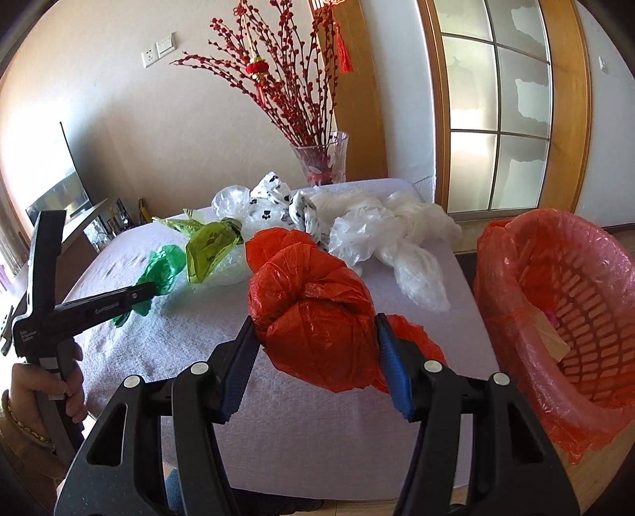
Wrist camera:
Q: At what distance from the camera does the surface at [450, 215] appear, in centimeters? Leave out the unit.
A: 127.3
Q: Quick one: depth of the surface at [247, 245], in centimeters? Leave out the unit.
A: 14.1
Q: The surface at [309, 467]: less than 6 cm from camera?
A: no
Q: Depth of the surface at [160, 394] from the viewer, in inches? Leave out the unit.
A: 2.5
